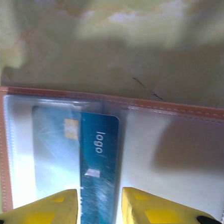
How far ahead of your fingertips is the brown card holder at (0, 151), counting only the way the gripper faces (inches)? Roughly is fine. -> approximately 2 inches
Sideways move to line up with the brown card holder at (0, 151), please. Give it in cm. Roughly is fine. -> 8 centimetres left
